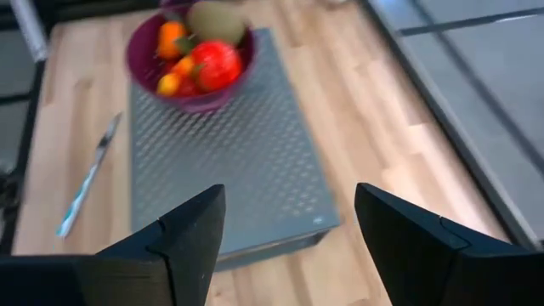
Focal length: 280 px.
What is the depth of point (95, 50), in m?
0.599
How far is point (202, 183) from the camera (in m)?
0.316
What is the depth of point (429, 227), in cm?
6.9
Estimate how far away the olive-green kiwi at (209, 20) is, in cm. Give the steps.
Real span ≈ 7.6 cm
Edges: (186, 17), (246, 26)
Span in the image = √((246 − 186)² + (26 − 17)²) = 61 px
Depth = focal length × real span ÷ span in the image = 280 × 7.6 ÷ 61 = 34.9 cm
